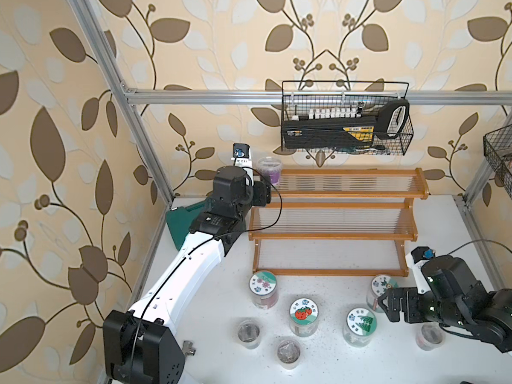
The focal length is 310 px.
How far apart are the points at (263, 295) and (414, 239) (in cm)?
46.3
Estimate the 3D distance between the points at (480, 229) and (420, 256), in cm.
72.4
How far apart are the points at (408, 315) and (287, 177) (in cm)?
76.6
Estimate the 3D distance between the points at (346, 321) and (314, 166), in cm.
57.8
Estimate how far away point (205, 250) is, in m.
0.54
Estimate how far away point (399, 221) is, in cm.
104.9
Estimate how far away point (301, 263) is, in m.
1.04
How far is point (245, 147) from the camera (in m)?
0.67
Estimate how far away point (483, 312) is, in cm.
46.6
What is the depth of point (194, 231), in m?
0.56
